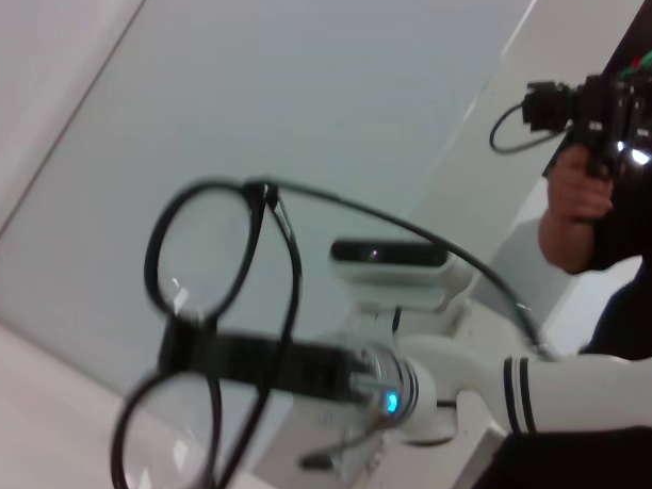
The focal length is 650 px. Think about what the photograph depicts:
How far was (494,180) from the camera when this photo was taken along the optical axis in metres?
1.791

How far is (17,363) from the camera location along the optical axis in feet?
2.157

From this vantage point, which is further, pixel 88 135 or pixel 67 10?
pixel 88 135

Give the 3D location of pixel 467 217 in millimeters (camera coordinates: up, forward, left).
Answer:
(73, 1781, -386)

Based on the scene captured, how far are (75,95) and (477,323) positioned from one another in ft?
4.339

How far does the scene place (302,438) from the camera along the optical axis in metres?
0.750

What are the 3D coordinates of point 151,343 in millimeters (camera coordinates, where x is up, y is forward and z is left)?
(-113, 737, 198)

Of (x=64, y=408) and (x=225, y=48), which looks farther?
(x=225, y=48)

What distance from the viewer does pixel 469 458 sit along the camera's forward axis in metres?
1.713

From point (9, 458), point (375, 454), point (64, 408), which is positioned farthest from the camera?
point (375, 454)

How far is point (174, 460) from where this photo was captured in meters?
0.655

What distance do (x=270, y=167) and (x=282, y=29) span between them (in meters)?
0.165

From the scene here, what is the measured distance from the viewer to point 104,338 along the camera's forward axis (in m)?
0.737

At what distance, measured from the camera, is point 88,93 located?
2.486 ft

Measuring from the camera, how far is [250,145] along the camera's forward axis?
757 millimetres

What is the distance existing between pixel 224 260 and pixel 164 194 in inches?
4.11

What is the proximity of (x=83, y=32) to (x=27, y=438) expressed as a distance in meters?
0.417
